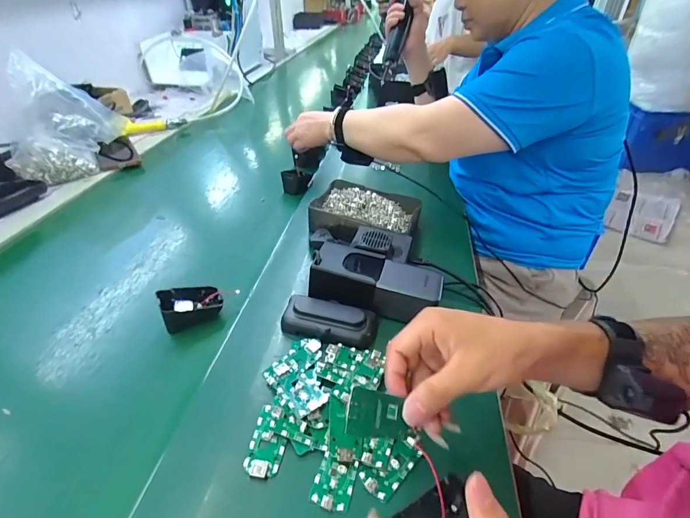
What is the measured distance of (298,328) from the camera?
0.435 metres

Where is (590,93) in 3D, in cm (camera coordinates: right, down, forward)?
(36.5, -24.5, 54.5)

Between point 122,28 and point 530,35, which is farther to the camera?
point 122,28

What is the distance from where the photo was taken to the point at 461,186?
2.410 feet

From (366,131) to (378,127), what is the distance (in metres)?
0.031

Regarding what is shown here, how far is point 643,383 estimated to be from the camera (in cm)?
29.8

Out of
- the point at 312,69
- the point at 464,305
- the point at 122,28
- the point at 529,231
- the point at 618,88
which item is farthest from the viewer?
the point at 312,69

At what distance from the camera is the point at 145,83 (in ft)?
4.119

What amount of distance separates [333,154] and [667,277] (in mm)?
1762

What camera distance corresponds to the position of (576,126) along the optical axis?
0.563 meters

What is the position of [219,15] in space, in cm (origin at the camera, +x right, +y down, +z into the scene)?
(-47.4, -92.4, 143.6)

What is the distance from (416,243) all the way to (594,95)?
0.340 meters

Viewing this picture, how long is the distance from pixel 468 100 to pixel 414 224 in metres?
0.204

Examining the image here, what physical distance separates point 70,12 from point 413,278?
1.204 metres

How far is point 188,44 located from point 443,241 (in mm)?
1255

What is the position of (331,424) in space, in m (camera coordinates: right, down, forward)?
(-0.012, 0.147, 0.342)

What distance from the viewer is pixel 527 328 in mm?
298

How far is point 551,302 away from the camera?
0.707 meters

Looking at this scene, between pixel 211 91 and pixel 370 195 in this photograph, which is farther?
pixel 211 91

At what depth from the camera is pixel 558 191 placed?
63.2 centimetres

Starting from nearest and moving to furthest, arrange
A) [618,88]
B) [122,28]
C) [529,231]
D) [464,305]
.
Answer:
[464,305]
[618,88]
[529,231]
[122,28]

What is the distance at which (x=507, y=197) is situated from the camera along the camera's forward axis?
66.9cm

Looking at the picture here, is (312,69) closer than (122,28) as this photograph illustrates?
No
